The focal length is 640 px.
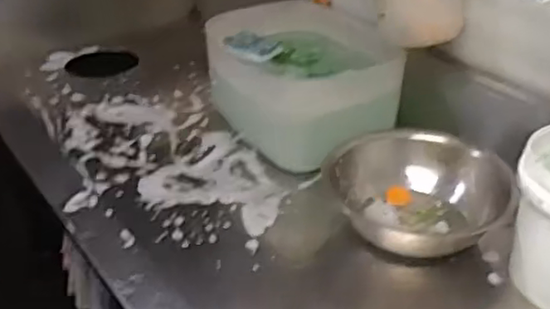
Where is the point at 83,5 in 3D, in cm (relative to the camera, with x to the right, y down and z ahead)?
(-52.5, -40.8, 174.9)

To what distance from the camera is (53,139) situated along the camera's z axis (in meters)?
1.245

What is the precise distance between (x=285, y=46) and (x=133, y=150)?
1.278 ft

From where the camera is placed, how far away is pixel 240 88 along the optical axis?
1.168 m

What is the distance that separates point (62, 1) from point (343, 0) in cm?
80.1

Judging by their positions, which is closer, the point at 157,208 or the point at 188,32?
the point at 157,208

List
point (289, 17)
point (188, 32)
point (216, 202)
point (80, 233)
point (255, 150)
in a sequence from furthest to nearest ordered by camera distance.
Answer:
point (188, 32), point (289, 17), point (255, 150), point (216, 202), point (80, 233)

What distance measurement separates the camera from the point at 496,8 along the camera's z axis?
3.448 ft

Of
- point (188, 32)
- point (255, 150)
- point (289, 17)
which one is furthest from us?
point (188, 32)

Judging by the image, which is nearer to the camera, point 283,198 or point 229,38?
point 283,198

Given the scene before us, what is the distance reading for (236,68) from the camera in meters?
1.158

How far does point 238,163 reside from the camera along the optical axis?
1183mm

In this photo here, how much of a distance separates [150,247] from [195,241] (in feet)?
0.229

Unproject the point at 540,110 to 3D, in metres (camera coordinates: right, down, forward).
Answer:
(0.444, -0.074, 1.060)

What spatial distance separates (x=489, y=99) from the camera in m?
1.115

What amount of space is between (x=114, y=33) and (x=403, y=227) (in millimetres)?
1090

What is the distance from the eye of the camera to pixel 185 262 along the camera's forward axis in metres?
0.965

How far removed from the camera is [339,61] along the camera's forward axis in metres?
1.281

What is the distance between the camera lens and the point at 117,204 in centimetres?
105.1

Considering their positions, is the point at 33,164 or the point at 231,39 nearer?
the point at 33,164

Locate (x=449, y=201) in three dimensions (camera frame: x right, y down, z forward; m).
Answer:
(0.285, 0.077, 1.038)

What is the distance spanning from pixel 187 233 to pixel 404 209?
0.357 metres

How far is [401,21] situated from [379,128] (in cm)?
20.8
